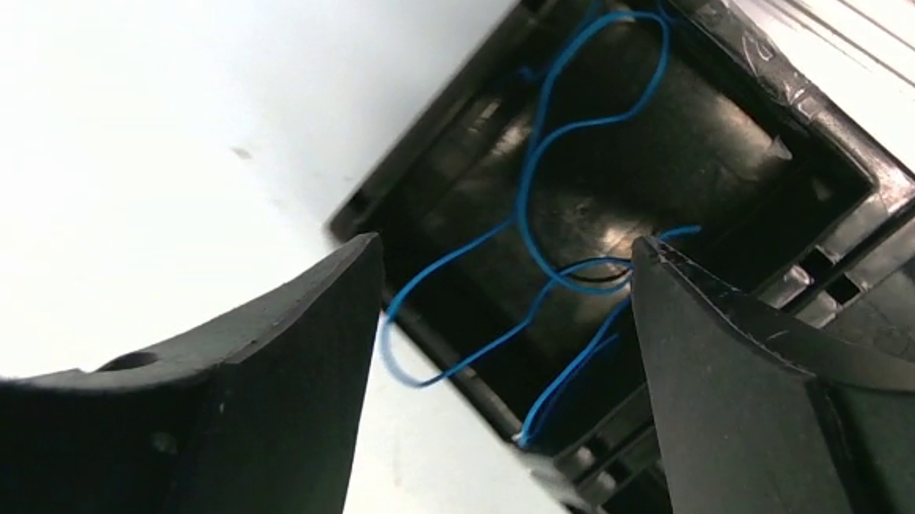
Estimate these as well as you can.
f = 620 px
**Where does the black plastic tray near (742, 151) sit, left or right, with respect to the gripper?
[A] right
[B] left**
[A] right

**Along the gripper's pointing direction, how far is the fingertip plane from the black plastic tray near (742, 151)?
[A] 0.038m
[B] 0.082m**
[B] 0.082m

